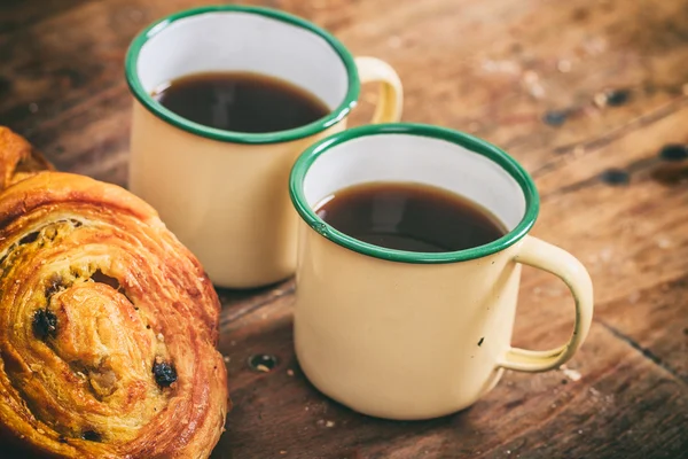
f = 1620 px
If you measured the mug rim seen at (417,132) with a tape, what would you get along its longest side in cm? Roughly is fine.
9 cm

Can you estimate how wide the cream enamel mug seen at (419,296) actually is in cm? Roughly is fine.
10 cm

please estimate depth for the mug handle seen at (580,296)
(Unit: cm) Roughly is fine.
54 cm

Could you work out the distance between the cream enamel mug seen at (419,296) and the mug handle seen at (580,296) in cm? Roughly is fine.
6 cm

